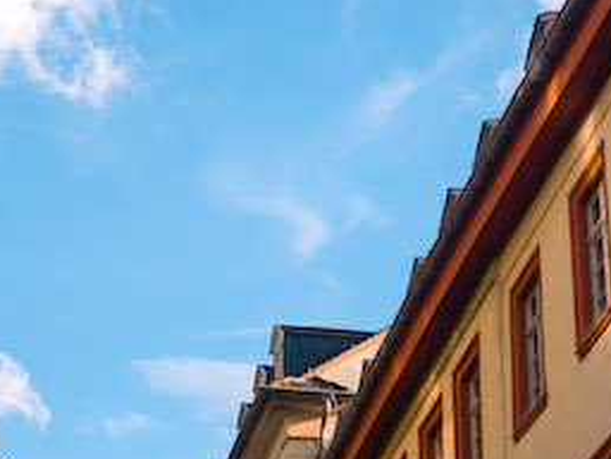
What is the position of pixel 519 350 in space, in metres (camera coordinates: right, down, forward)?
(1.90, 1.08, 19.51)

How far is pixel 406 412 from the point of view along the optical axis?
951 inches

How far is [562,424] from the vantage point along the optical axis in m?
17.8

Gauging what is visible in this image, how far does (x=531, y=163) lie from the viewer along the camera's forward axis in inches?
752

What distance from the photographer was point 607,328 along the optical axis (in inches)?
663

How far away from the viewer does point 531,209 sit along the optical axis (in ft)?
64.2

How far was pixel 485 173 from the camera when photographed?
1989 cm

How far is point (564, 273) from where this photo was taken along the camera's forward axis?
1820 cm

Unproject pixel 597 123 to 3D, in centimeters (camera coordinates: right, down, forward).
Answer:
(235, -85, 1771)

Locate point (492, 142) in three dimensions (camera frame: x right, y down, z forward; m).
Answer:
(1.66, -0.77, 19.46)

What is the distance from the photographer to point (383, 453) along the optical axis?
1000 inches

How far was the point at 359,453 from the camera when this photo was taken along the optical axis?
25726mm
